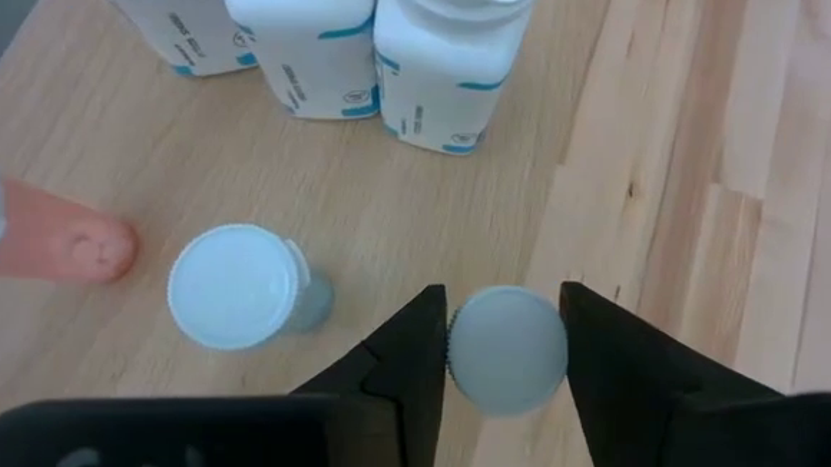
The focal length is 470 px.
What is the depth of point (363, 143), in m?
0.168
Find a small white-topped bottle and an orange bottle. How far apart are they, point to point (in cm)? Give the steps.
Small white-topped bottle: at (452, 17), depth: about 10.3 cm
Orange bottle: at (63, 242), depth: about 12.2 cm
Gap across the image: about 11.6 cm
Depth gap = 12.2 - 10.3 = 1.9 cm
Distance = sqrt(gap across the image^2 + depth gap^2) = sqrt(11.6^2 + 1.9^2) = 11.8 cm
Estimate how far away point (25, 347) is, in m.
0.142
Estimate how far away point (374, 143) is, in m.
0.168
